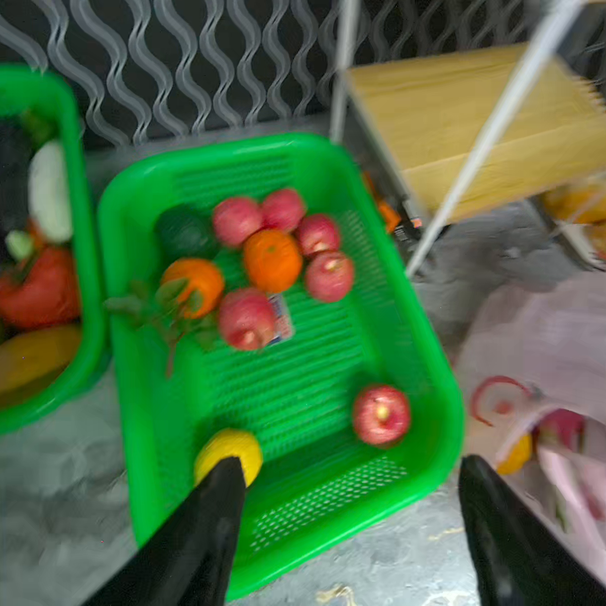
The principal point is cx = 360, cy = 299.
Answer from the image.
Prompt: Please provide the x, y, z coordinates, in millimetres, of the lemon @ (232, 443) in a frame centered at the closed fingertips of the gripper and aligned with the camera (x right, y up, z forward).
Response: [-107, -82, 208]

